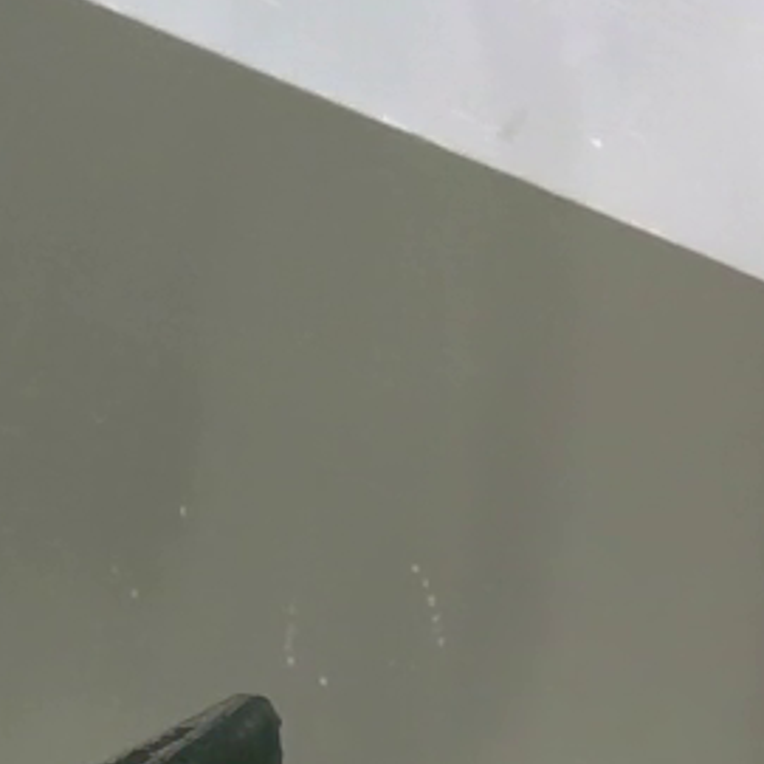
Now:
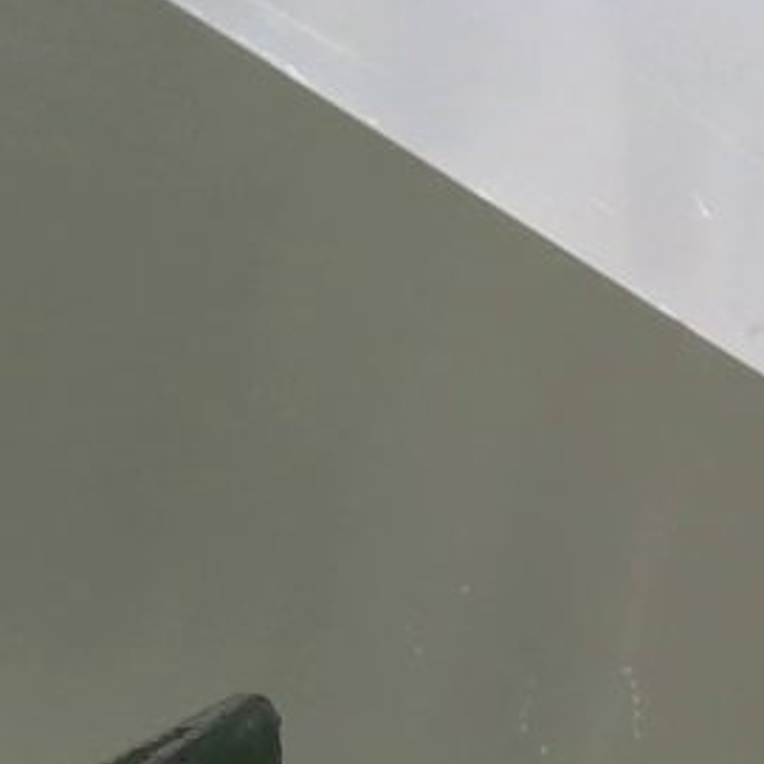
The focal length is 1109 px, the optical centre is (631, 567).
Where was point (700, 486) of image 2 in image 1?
[479, 333]
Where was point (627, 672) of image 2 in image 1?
[421, 570]
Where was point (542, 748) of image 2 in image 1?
[327, 678]
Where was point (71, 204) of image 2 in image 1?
out of view
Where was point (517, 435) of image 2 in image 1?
[224, 311]
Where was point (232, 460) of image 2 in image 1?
out of view
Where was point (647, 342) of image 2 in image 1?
[379, 168]
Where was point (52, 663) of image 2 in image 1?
out of view
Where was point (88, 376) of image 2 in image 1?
out of view
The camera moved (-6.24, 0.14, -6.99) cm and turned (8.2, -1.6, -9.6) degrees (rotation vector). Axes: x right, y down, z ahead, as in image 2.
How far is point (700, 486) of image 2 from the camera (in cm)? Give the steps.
Same point in image 1: (479, 333)
Lens distortion: small
Without the rotation = (479, 333) rotated by (-8.2, 1.6, 9.6) degrees = (540, 476)
Parallax in x = 540 - 700 = -160 px
Pixels from centre = 540 - 631 = -91 px
Depth = (focal length × move right - pixels from centre × move ahead) / parallax = (1109 × (-6.24) - (-91) × (-6.99)) / (-160) = (-6920.16 - 636.09) / (-160) = -7556.25 / (-160) = 47.2 cm
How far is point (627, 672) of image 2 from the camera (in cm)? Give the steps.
Same point in image 1: (421, 570)
Lens distortion: small
Without the rotation = (421, 570) rotated by (-8.2, 1.6, 9.6) degrees = (440, 696)
Parallax in x = 440 - 627 = -187 px
Pixels from centre = 440 - 631 = -191 px
Depth = (focal length × move right - pixels from centre × move ahead) / parallax = (1109 × (-6.24) - (-191) × (-6.99)) / (-187) = (-6920.16 - 1335.09) / (-187) = -8255.25 / (-187) = 44.1 cm
